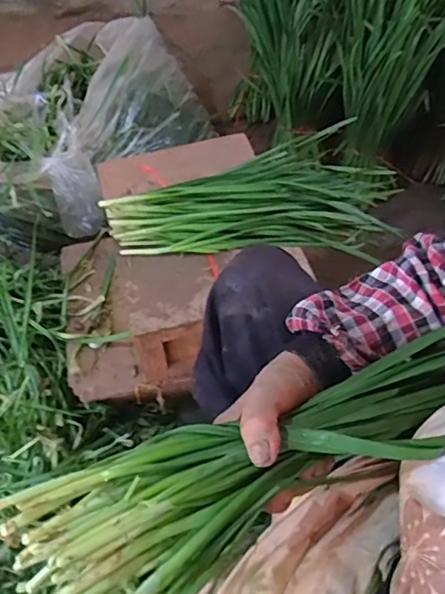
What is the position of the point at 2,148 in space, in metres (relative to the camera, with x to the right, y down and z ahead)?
(-0.389, -0.263, 0.923)

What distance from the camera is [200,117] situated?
3.937 feet

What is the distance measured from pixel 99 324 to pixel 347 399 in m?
0.550

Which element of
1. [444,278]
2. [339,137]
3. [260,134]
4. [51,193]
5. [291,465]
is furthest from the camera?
[260,134]

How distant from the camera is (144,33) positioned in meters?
1.180

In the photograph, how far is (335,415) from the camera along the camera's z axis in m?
0.368

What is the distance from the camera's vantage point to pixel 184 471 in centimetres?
32.7

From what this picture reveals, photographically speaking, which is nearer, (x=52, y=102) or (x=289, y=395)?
(x=289, y=395)

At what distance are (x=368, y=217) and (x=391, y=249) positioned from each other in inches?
11.99

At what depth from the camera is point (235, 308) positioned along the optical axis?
1.831 ft

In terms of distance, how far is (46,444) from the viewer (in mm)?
772

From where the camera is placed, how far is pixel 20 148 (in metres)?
0.935

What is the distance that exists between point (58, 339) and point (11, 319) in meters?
0.085

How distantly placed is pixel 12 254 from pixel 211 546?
3.107 ft

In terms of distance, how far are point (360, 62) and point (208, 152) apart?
35.6 centimetres

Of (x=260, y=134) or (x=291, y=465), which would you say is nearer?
(x=291, y=465)

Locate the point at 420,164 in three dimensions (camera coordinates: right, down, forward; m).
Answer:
(0.429, -0.287, 1.182)

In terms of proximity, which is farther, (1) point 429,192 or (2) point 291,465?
(1) point 429,192

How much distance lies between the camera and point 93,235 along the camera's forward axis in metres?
0.966

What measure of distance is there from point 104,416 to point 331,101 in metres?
0.767

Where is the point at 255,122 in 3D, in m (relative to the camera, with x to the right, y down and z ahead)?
(0.080, -0.431, 1.330)

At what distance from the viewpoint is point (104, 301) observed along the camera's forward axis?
870 mm

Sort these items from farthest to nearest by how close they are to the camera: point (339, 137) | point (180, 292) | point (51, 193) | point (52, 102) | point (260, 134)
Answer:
1. point (260, 134)
2. point (339, 137)
3. point (52, 102)
4. point (51, 193)
5. point (180, 292)
